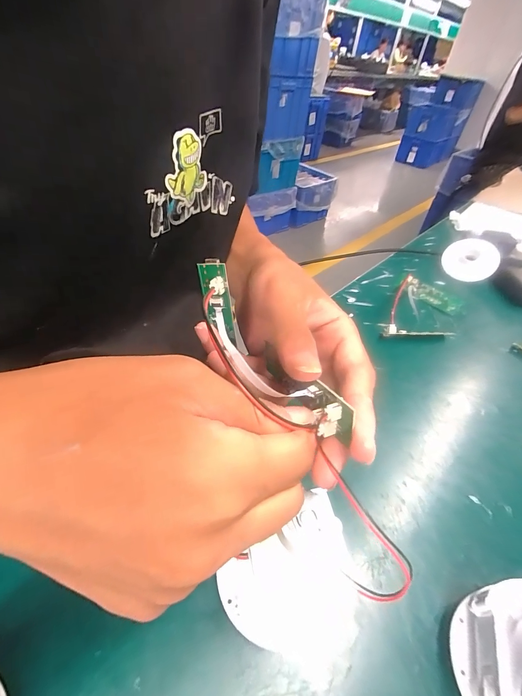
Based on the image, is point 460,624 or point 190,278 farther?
point 190,278

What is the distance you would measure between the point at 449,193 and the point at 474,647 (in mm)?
2079

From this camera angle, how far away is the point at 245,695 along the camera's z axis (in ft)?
0.502

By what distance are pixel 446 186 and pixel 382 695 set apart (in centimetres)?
224.5

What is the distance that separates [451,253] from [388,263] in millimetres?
93

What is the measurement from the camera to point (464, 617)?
0.560 feet

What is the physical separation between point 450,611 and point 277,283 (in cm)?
21.1

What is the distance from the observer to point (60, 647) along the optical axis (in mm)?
160

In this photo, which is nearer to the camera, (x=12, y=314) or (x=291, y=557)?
(x=291, y=557)

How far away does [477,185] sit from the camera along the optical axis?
1.472 metres

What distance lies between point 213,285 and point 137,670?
0.201 meters

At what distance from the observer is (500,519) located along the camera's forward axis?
0.732 feet

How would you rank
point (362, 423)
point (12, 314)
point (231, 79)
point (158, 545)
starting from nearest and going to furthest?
point (158, 545) < point (362, 423) < point (12, 314) < point (231, 79)

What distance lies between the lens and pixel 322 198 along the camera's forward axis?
226.3 centimetres

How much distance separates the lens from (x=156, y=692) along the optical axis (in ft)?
0.502

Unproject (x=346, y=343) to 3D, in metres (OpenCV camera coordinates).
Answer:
(0.046, -0.003, 0.171)

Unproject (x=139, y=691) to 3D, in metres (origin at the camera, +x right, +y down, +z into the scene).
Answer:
(-0.058, 0.165, 0.153)

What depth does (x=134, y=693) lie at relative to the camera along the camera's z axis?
0.499 ft

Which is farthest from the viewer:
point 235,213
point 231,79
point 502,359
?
point 502,359

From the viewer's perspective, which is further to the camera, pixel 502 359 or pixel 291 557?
pixel 502 359

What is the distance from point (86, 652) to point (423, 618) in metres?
0.181

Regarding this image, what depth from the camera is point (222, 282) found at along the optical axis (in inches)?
7.29

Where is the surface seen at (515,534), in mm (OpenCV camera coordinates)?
(172, 126, 215)
